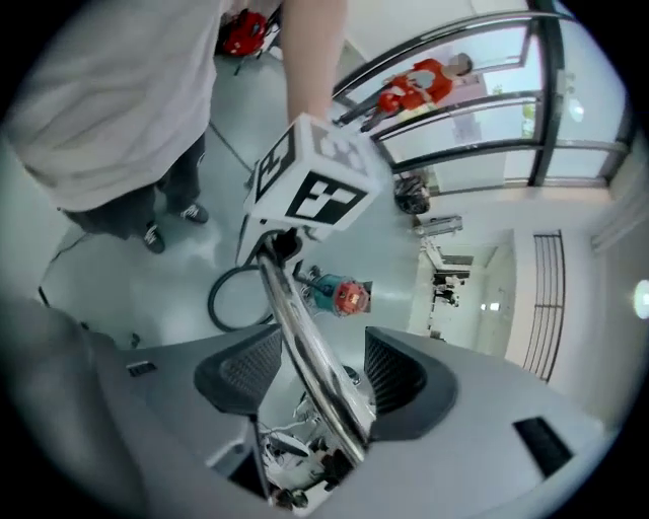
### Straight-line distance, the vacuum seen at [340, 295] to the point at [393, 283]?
~1.97 m

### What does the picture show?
A wide-angle view of a gripper holding a shiny metal tube in a bright room, with a person standing close by.

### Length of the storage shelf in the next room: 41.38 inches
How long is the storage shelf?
The storage shelf is 41.38 inches long.

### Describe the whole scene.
A gripper holds a shiny metal tube attached to a white block with black-and-white square markers, with a person in a light shirt standing close by. Below is a pale floor with a teal and red machine and a black loop on it. Large dark-framed windows are on one side, and another person in red is near them.

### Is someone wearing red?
Yes, near the windows.

